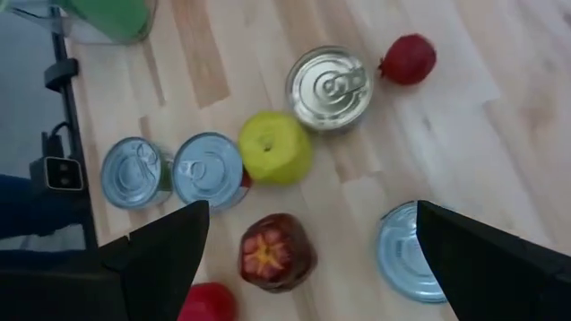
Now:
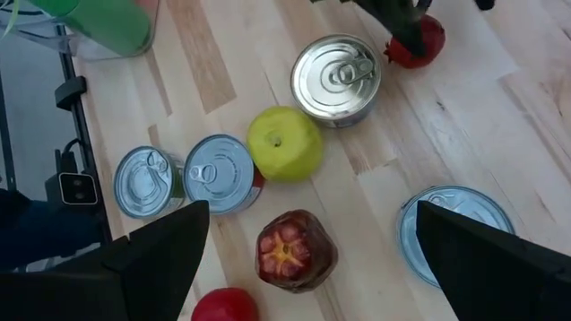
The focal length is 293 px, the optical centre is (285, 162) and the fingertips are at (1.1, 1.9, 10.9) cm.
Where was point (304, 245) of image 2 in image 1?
[285, 249]
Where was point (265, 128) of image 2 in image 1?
[257, 131]
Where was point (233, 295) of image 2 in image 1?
[213, 290]
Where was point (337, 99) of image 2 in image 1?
[329, 108]
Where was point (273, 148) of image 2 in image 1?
[264, 151]
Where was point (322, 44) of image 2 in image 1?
[319, 53]
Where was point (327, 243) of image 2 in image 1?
[308, 248]
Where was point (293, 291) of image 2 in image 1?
[272, 291]
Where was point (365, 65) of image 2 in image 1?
[358, 78]
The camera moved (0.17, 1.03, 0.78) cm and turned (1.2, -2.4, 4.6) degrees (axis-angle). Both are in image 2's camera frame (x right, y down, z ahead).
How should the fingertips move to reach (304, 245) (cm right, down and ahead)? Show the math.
Match in image 1: (285, 249)
Lens distortion: small
Without the rotation = (285, 249) rotated by (-1.2, 2.4, -4.6) degrees = (305, 255)
Parallax in y = 255 - 245 = 10 px
Pixels from centre = 255 - 162 = 93 px
Depth = (focal length * move down - pixels from centre * move ahead) / parallax = (293 * 1.03 - 93 * 0.78) / 10 = (301.79 - 72.54) / 10 = 229.25 / 10 = 22.9 cm
Right of the camera = (x - centre x) * depth / focal length = (304 - 285) * 22.9 / 293 = 1.5 cm
Down from the camera = (y - centre y) * depth / focal length = (245 - 162) * 22.9 / 293 = 6.5 cm
Offset = (right, down, depth) - fingertips = (1.5, 6.5, 22.9) - (1.1, 1.9, 10.9) = (0.4, 4.6, 12.0) cm
Between the fingers? no
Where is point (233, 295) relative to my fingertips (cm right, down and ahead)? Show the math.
Match in image 1: (213, 290)
Lens distortion: small
Without the rotation = (213, 290) rotated by (-1.2, 2.4, -4.6) degrees = (236, 301)
Parallax in y = 301 - 295 = 6 px, too small to triangulate
Depth ≈ 28.8 cm
Right of the camera = (x - centre x) * depth / focal length = (233 - 285) * 28.8 / 293 = -5.1 cm
Down from the camera = (y - centre y) * depth / focal length = (295 - 162) * 28.8 / 293 = 13.1 cm
Offset = (right, down, depth) - fingertips = (-5.1, 13.1, 28.8) - (1.1, 1.9, 10.9) = (-6.2, 11.2, 17.9) cm
Between the fingers? no
